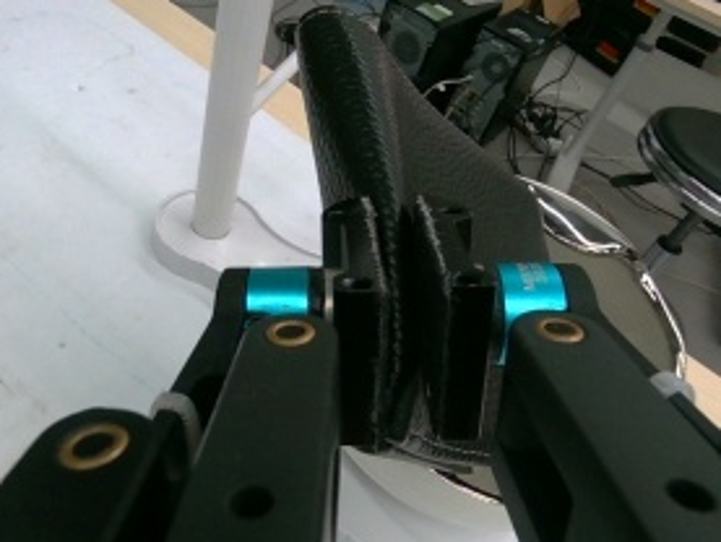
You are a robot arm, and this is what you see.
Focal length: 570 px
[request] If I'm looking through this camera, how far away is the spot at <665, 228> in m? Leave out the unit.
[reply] 1.77
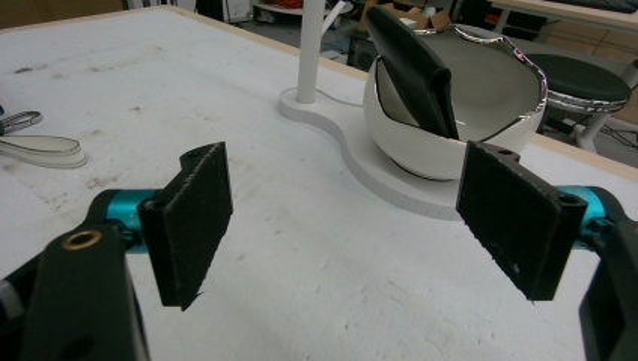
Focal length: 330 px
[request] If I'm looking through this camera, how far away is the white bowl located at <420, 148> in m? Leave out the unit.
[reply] 0.23
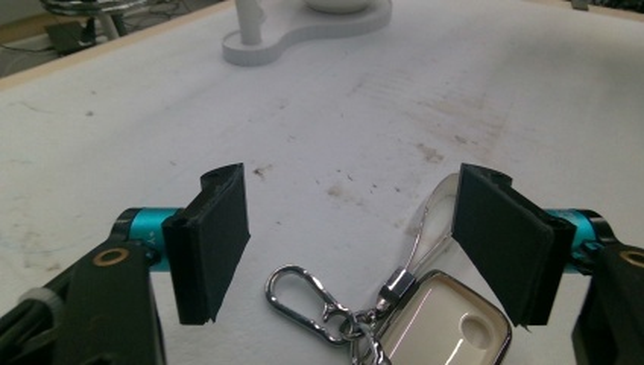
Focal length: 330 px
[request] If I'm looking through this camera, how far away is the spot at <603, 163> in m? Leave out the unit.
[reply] 0.22
